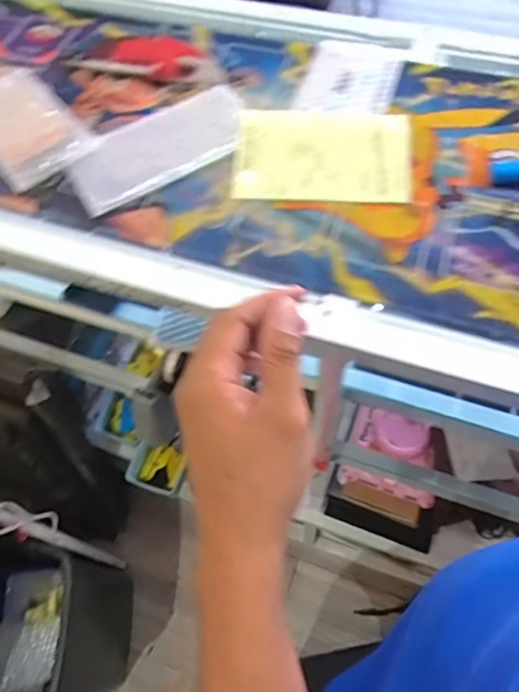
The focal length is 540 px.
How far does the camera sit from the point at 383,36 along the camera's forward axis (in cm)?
55.8

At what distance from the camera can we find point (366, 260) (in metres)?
0.42

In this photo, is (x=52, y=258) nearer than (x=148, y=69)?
Yes

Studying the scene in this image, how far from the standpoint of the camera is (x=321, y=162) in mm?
458

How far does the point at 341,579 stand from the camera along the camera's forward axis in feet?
4.25

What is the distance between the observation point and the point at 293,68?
529mm

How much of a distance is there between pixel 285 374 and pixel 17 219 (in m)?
0.31

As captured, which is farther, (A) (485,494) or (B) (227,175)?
(A) (485,494)

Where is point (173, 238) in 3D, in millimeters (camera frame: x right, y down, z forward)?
(-72, -90, 443)

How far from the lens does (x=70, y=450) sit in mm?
982

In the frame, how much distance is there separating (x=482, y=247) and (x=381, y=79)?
0.21m

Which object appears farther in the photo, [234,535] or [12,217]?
[12,217]

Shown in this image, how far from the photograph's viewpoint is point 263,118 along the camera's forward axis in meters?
0.47

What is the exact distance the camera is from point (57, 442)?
95.5 cm

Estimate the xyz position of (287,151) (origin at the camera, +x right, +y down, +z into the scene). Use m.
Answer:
(0.025, -0.172, 0.463)

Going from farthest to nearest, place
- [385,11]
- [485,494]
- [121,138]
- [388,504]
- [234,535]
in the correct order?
[385,11] > [388,504] > [485,494] > [121,138] > [234,535]

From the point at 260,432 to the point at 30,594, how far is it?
998mm

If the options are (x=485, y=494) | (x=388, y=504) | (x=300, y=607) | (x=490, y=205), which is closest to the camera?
(x=490, y=205)

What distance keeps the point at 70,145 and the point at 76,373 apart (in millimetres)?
496

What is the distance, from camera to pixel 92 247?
44.3 centimetres

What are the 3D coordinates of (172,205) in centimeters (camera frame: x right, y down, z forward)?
(-7.5, -12.3, 46.0)

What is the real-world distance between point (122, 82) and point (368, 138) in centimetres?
25.9

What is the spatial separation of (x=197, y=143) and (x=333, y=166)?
0.418ft
